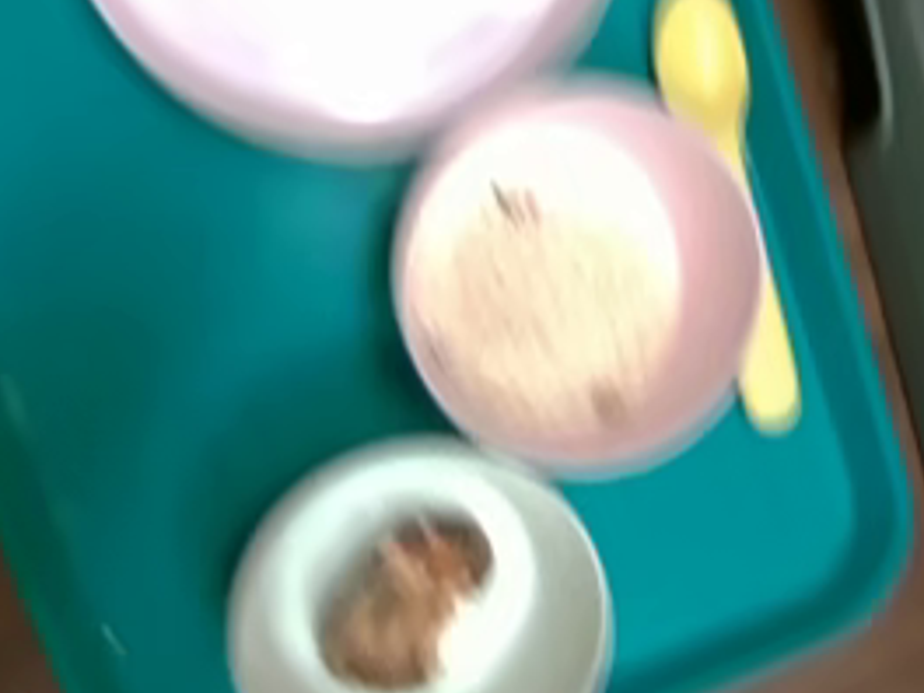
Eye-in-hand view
Operator: Teleop here, how wide is the pink bowl at [589, 120] so I can set the jaws?
Robot: It's about 121 millimetres across.
